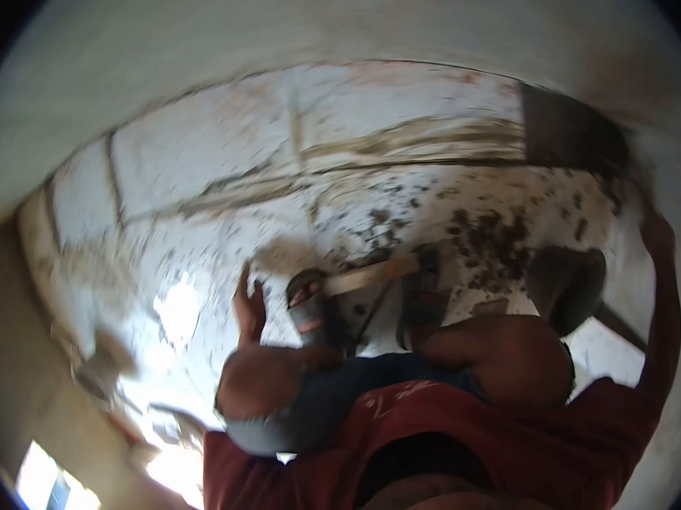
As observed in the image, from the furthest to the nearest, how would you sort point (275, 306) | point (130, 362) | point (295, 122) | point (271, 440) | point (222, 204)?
point (130, 362), point (275, 306), point (222, 204), point (295, 122), point (271, 440)

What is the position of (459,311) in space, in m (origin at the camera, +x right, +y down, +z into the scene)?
(0.302, 0.143, 0.602)

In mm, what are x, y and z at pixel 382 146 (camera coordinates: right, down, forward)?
(80, -212, 475)

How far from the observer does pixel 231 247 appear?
0.54m

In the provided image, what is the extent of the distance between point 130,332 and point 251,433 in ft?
2.60

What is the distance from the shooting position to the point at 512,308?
0.60 meters

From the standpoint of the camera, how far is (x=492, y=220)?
0.52 meters

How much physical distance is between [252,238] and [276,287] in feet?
0.41

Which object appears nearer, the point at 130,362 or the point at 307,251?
the point at 307,251

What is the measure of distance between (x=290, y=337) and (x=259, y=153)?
0.43m

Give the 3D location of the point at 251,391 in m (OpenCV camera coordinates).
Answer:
(-0.077, 0.115, 0.191)

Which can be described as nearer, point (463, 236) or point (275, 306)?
point (463, 236)

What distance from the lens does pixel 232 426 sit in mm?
181

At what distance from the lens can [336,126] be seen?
1.499ft

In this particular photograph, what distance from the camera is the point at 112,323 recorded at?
2.101 feet

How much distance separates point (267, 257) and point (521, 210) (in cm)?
60.4

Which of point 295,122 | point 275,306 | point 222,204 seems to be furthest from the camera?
point 275,306

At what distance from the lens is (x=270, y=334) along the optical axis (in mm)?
625

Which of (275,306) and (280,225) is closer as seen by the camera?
(280,225)

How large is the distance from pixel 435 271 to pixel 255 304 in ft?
1.16

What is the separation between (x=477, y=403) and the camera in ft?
0.62

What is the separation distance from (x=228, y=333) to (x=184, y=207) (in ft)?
1.11

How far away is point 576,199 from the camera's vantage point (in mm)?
494
